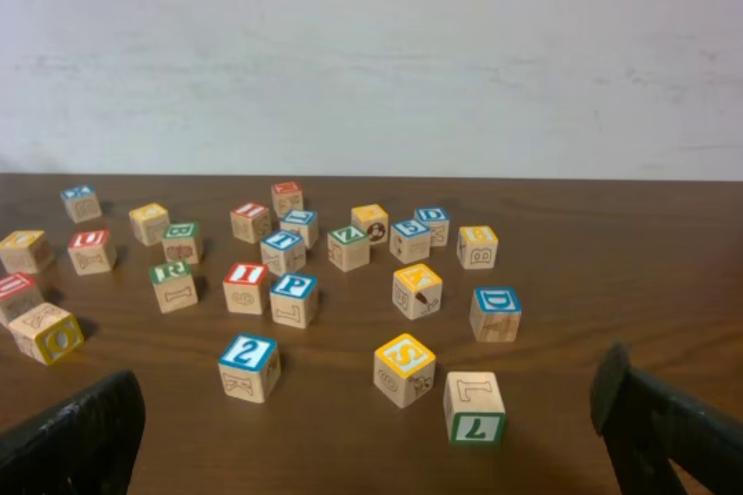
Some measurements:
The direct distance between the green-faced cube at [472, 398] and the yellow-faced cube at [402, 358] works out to 48 mm.
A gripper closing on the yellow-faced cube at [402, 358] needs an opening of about 41 mm.
